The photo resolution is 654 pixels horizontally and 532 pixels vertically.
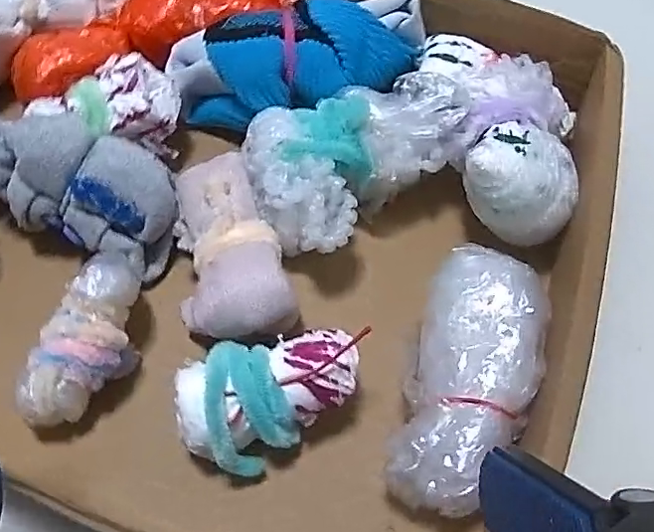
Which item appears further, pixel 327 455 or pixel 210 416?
pixel 327 455

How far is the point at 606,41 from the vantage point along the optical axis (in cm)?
27.0

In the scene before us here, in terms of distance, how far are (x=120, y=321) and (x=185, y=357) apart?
2.9 centimetres

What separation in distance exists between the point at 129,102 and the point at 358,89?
0.085 m

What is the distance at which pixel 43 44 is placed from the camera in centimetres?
28.7

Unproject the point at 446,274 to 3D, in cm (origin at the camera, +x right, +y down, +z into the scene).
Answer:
(3.8, 0.3, 23.3)

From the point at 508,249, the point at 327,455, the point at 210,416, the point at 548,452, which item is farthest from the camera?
the point at 508,249

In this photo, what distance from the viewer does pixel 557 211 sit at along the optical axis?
241 millimetres

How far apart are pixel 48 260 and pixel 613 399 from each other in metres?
0.215

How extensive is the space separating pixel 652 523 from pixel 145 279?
8.17 inches

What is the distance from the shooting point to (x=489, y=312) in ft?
0.710

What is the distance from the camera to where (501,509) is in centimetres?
12.3

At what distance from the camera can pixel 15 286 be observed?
10.38 inches

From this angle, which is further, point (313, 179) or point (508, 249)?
point (508, 249)

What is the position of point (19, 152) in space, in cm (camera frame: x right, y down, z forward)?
(-10.5, -4.0, 23.7)

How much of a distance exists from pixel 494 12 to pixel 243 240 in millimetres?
142

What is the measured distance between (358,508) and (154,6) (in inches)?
8.60

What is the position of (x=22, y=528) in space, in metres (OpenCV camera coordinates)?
(-0.101, 0.089, 0.224)

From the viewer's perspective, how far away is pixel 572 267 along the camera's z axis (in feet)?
0.749

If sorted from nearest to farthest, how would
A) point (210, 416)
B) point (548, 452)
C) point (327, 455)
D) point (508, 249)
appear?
point (548, 452)
point (210, 416)
point (327, 455)
point (508, 249)

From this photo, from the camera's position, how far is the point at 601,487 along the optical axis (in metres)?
0.230

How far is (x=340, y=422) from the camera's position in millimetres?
239

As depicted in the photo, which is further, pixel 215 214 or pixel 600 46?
pixel 600 46
